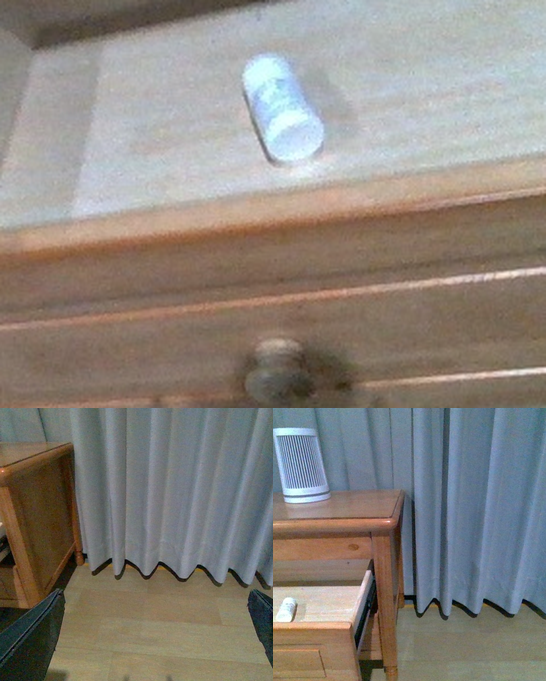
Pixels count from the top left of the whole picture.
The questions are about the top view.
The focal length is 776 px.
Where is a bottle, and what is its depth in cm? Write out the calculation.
Pixel: (283, 109)
Opposite edges: (253, 123), (307, 96)
Size in the image = sqrt((307 - 253)**2 + (123 - 96)**2) = 60 px
True size ~ 3.0 cm
Depth = focal length * true size / size in the image = 776 * 3.0 / 60 = 38.8 cm
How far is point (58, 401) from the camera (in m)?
0.345
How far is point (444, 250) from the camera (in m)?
0.241
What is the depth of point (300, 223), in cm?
23.7
